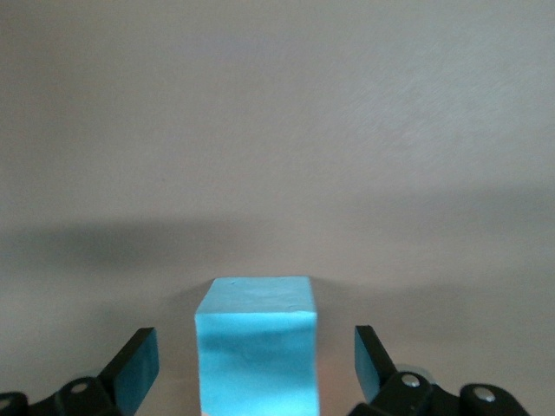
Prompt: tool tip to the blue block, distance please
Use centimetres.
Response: approx. 0.7cm

